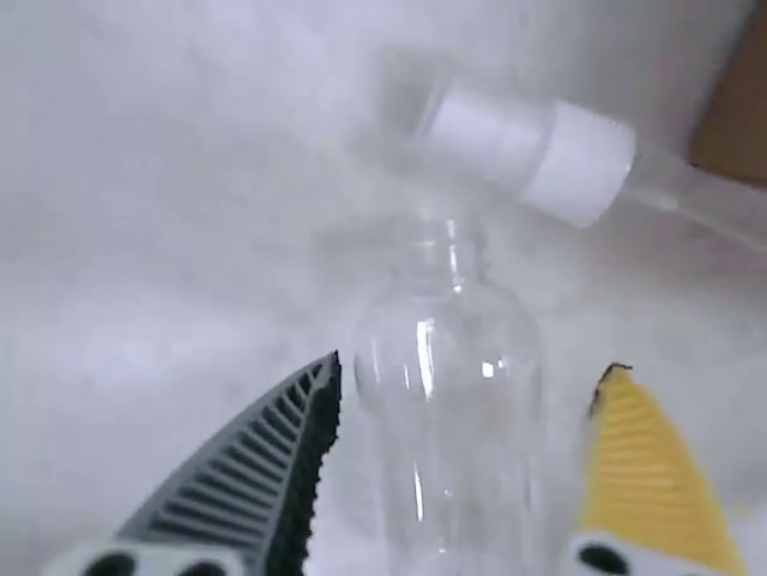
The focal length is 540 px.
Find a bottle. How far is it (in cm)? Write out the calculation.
Position in the image: (448, 353)
Endpoints: (360, 396), (541, 396)
Span in the image = 541 - 360 = 181 px
Real span ~ 5.0 cm
Depth = focal length * real span / span in the image = 540 * 5.0 / 181 = 14.9 cm
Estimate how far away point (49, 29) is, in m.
0.121
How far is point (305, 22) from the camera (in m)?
0.123
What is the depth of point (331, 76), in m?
0.126
